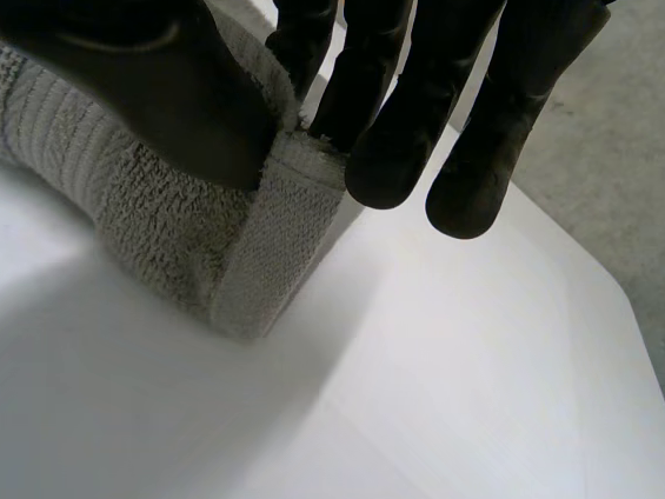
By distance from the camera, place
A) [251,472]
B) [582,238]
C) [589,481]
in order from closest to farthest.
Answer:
[251,472] → [589,481] → [582,238]

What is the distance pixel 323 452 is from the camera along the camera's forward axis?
16.1cm

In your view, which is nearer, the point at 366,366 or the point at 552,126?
the point at 366,366

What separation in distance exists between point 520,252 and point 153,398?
0.381m

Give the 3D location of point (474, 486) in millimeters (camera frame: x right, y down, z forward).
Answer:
(60, 99, 198)

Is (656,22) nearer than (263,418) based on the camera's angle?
No

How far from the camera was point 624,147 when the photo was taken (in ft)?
1.905

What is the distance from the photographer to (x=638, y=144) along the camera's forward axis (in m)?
0.573

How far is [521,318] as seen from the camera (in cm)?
33.4

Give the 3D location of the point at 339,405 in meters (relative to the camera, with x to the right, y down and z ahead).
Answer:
(0.003, 0.059, 0.178)

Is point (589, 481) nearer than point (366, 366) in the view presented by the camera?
No

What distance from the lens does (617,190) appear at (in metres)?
0.601

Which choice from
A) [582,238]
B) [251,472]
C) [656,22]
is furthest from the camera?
[582,238]

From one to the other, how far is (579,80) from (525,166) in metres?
0.120

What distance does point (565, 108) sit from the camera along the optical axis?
58.7cm

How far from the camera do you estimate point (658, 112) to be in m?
0.554

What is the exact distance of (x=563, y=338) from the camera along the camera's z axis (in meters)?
0.362

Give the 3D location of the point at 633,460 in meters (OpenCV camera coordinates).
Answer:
(0.199, 0.140, 0.315)

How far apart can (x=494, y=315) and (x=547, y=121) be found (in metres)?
0.396

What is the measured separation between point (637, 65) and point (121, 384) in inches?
25.09

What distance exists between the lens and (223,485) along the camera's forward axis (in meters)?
0.133

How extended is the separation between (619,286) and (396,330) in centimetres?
51.5

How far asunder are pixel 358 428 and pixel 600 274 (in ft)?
1.741
